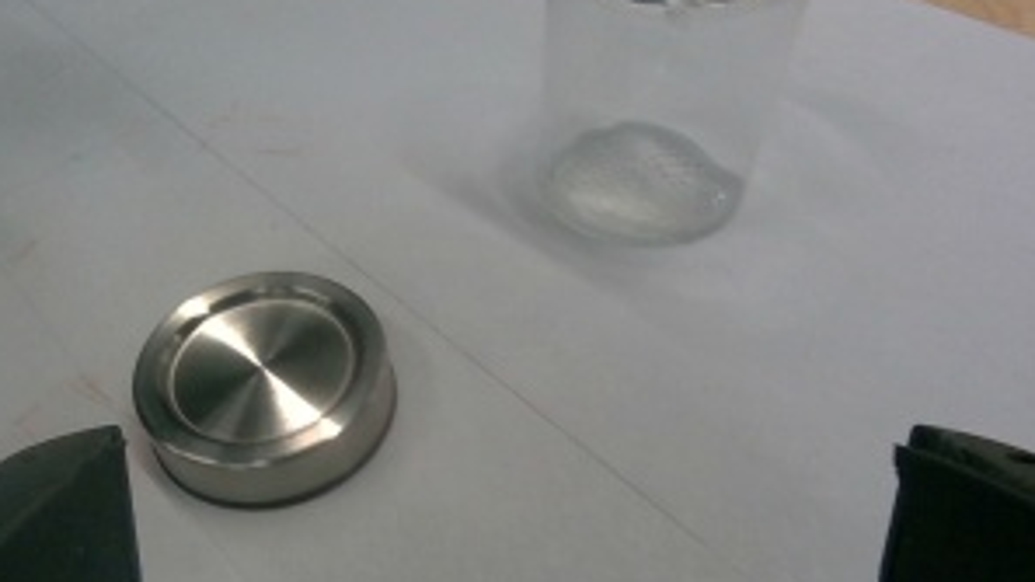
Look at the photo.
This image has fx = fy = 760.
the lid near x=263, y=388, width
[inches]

2.6 in

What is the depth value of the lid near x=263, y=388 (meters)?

0.207 m

